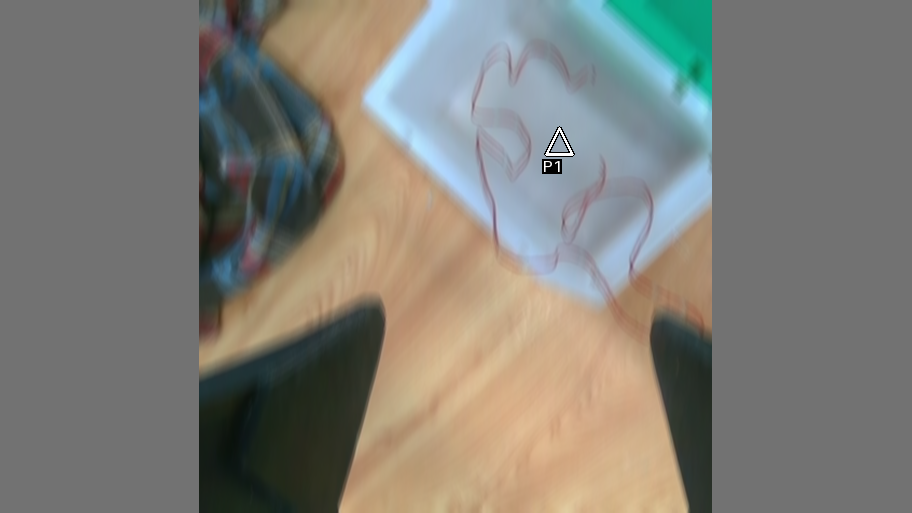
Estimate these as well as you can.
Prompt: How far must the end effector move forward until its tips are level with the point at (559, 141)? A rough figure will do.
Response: Approx. 178 mm.

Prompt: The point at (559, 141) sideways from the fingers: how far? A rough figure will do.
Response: 25 mm to the right.

